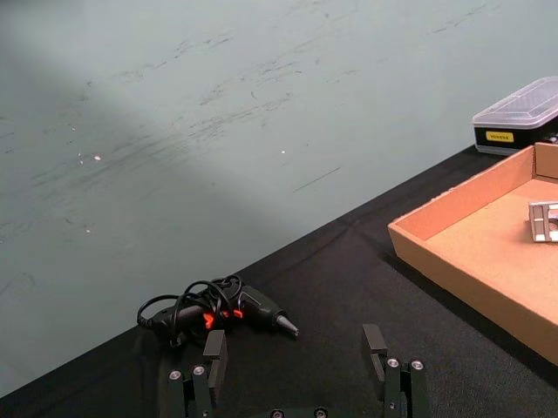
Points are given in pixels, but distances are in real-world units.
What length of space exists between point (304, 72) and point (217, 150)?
0.741 ft

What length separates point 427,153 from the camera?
2.655ft

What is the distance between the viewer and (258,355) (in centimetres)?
30.1

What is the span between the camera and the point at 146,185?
2.089 feet

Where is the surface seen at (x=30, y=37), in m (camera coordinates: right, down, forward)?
(-0.384, -0.256, 0.522)

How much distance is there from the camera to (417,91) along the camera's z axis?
0.75 metres

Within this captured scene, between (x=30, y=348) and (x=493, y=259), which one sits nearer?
(x=493, y=259)

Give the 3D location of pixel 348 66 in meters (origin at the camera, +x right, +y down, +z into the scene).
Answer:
(0.136, -0.275, 0.686)

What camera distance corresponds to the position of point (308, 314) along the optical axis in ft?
1.07

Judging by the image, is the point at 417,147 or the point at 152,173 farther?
the point at 417,147

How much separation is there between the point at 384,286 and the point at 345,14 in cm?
55.2

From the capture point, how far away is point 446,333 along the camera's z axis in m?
0.26

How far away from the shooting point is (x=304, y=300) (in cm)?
34.5

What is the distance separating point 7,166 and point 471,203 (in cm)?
68.7

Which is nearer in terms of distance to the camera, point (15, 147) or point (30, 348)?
point (15, 147)

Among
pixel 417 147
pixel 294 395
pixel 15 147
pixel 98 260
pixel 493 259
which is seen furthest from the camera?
pixel 417 147

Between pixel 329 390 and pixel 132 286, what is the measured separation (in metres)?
0.55

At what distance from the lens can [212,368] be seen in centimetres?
14.3

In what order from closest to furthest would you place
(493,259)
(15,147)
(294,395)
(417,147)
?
(294,395)
(493,259)
(15,147)
(417,147)

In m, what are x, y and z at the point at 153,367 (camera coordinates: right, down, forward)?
(-0.126, 0.161, 0.337)

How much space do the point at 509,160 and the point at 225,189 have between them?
47.8 cm

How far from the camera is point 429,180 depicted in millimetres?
463

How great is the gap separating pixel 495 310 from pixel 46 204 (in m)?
0.67
